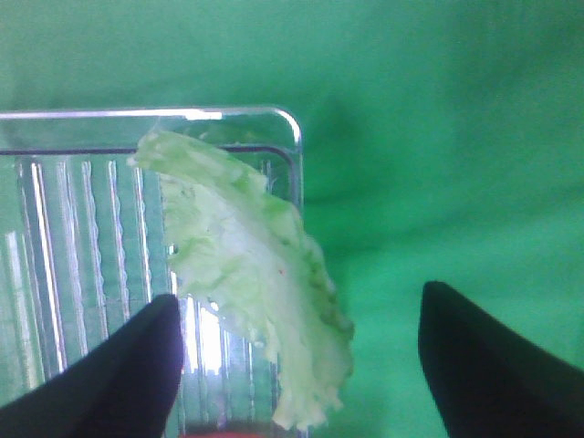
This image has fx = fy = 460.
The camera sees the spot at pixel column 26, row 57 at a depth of 19.1 centimetres.
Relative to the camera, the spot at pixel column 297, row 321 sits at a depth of 12.7 centimetres.
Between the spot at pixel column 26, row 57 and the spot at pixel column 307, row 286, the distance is 15.7 centimetres.
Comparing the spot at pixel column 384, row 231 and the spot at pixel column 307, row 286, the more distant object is the spot at pixel column 384, row 231.
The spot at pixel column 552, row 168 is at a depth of 18.4 centimetres.
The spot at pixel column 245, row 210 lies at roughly 11.8 centimetres from the camera.
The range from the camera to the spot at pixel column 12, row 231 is 20.5 centimetres.
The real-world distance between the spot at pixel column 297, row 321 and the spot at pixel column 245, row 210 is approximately 3.5 centimetres.
